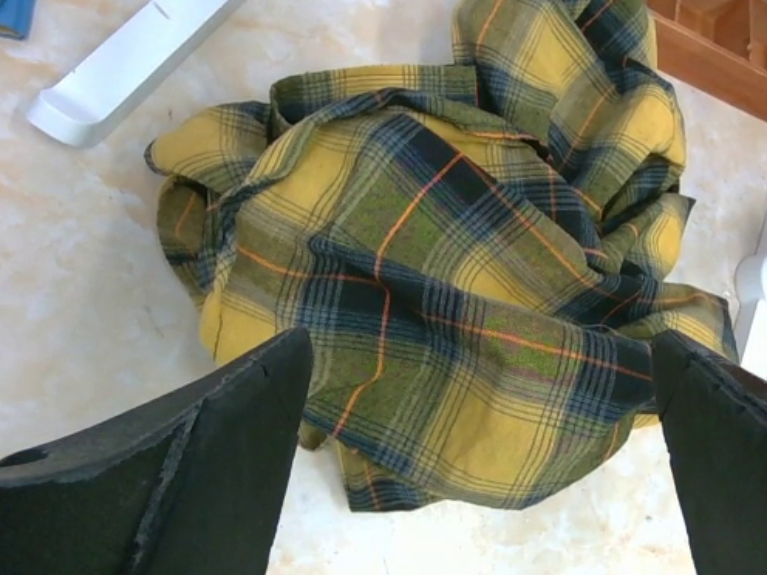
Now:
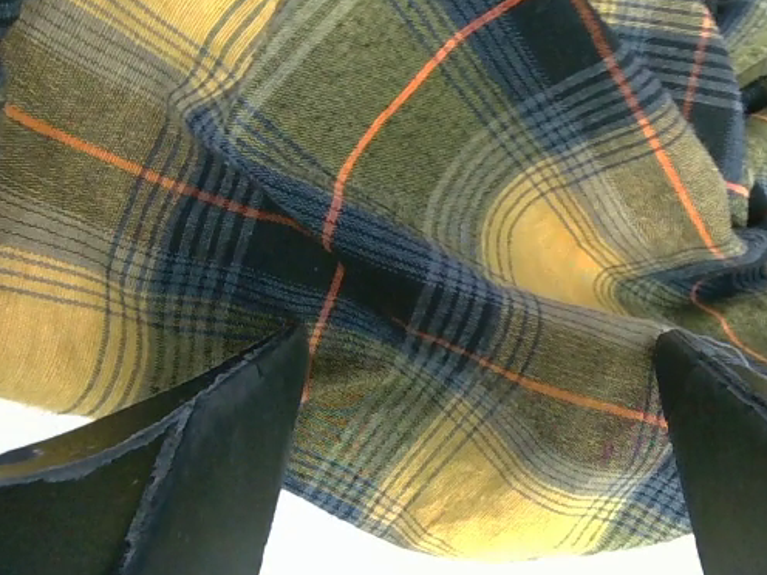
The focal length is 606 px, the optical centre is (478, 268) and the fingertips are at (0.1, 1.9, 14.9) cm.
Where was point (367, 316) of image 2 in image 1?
[405, 324]
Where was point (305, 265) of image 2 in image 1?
[369, 300]
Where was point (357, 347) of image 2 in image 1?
[403, 353]
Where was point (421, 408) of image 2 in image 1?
[440, 383]
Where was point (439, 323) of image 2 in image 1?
[434, 306]
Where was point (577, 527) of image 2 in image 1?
[538, 433]
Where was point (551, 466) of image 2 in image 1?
[510, 383]
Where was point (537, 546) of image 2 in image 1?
[519, 454]
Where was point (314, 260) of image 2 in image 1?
[374, 296]
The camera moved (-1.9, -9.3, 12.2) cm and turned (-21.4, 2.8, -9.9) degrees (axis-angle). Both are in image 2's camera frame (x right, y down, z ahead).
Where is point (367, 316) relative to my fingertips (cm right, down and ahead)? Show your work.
In image 1: (405, 324)
Lens distortion: small
With the camera's turn undone = (405, 324) rotated by (21.4, -2.8, 9.9) degrees = (382, 76)
Disparity in y = 76 - 316 = -240 px
Pixels from centre = 76 - 268 = -192 px
Depth = (focal length * move down - pixels from centre * move ahead) / disparity = (606 * (-9.3) - (-192) * 12.2) / (-240) = (-5635.8 - (-2342.4)) / (-240) = -3293.4 / (-240) = 13.7 cm
Right of the camera = (x - centre x) * depth / focal length = (367 - 478) * 13.7 / 606 = -2.5 cm
Down from the camera = (y - centre y) * depth / focal length = (316 - 268) * 13.7 / 606 = 1.1 cm
From the fingertips = (right, down, depth) - fingertips = (-2.5, 1.1, 13.7) - (0.1, 1.9, 14.9) = (-2.6, -0.8, -1.2) cm
Is that point where the fingertips would close? maybe
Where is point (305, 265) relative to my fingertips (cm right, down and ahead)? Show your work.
In image 1: (369, 300)
Lens distortion: small
With the camera's turn undone = (369, 300) rotated by (21.4, -2.8, 9.9) degrees = (347, 43)
Disparity in y = 43 - 265 = -222 px
Pixels from centre = 43 - 268 = -225 px
Depth = (focal length * move down - pixels from centre * move ahead) / disparity = (606 * (-9.3) - (-225) * 12.2) / (-222) = (-5635.8 - (-2745)) / (-222) = -2890.8 / (-222) = 13.0 cm
Right of the camera = (x - centre x) * depth / focal length = (305 - 478) * 13.0 / 606 = -3.7 cm
Down from the camera = (y - centre y) * depth / focal length = (265 - 268) * 13.0 / 606 = -0.1 cm
From the fingertips = (right, down, depth) - fingertips = (-3.7, -0.1, 13.0) - (0.1, 1.9, 14.9) = (-3.8, -2.0, -1.9) cm
Is that point where the fingertips would close? no
